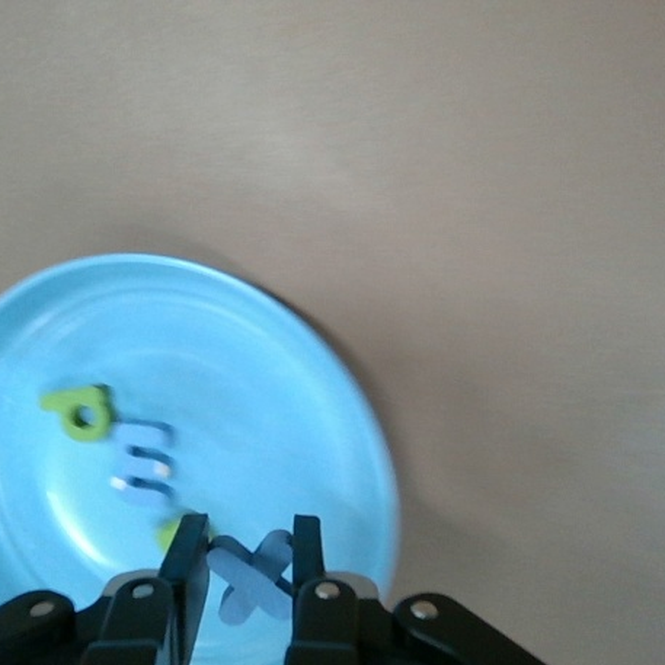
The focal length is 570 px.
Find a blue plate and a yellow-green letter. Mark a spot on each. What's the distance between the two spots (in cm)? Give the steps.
Blue plate: at (5, 364), depth ≈ 23.5 cm
Yellow-green letter: at (77, 411), depth ≈ 23.9 cm
Gap across the image ≈ 3.5 cm
Depth gap = 23.9 - 23.5 = 0.4 cm
Total distance = √(gap across the image² + depth gap²) = √(3.5² + 0.4²) = 3.5 cm
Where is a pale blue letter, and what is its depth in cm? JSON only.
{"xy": [141, 463], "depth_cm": 23.6}
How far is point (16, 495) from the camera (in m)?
0.25
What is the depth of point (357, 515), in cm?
21.7
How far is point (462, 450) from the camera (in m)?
0.22
